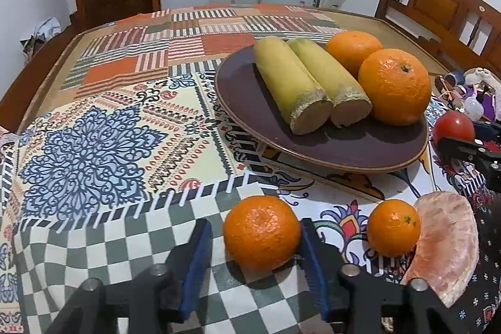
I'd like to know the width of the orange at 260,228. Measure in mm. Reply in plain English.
To grasp the orange at 260,228, the gripper must open about 34 mm.
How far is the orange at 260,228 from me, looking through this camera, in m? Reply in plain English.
Measured from the camera, the orange at 260,228 is 0.100 m away.
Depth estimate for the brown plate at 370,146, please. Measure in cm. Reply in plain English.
From the viewpoint of this photo, the brown plate at 370,146 is 16.6 cm away.
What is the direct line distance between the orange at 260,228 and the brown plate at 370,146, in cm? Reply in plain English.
A string stretched from the orange at 260,228 to the brown plate at 370,146 would measure 11.5 cm.
